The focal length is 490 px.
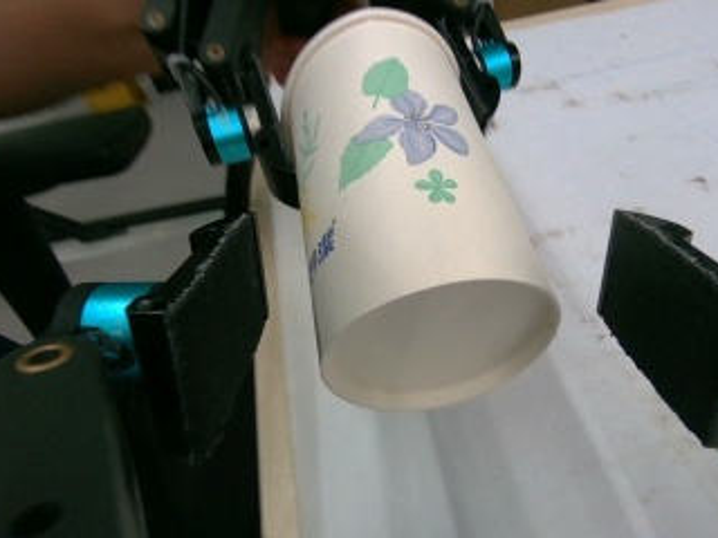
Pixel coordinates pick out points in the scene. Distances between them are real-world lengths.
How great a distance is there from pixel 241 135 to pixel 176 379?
88mm

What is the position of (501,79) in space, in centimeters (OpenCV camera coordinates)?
(4.5, -6.0, 15.1)

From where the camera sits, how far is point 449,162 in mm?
100

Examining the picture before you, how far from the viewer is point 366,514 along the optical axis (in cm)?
17.7

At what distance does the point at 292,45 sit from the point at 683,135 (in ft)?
0.90

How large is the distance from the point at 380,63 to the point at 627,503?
0.539 feet

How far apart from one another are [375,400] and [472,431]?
0.10 m

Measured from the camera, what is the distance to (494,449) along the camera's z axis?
0.18 meters

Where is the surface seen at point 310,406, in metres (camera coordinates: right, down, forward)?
(-0.021, 0.060, 0.215)

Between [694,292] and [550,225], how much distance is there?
21.3 cm

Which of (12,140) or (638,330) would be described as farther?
(12,140)

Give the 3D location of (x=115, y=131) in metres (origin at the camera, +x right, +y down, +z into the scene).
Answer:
(-0.177, -0.101, 0.368)

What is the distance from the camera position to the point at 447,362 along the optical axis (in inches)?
4.12

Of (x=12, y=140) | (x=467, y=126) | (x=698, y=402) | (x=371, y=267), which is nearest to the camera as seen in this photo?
(x=698, y=402)

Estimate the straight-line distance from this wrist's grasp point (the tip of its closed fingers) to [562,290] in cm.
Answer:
15.1

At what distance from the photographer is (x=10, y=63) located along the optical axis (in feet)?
0.88

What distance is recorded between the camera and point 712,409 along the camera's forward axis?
0.07 meters

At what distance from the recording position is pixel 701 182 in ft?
0.91

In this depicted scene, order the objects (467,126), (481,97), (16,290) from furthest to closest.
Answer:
(16,290) → (481,97) → (467,126)

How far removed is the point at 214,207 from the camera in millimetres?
1482

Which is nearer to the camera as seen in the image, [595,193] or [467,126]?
[467,126]

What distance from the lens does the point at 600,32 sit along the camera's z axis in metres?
0.47

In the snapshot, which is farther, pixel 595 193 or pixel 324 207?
pixel 595 193

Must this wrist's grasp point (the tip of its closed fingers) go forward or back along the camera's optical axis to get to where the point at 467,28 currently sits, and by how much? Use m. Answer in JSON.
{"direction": "forward", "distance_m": 0.045}

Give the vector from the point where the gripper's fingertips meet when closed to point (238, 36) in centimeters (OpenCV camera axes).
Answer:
(-5.2, -7.5, 3.5)

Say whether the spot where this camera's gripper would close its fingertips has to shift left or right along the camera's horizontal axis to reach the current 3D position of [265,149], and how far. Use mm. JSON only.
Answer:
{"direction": "left", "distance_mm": 43}

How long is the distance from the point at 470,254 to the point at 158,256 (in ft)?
4.62
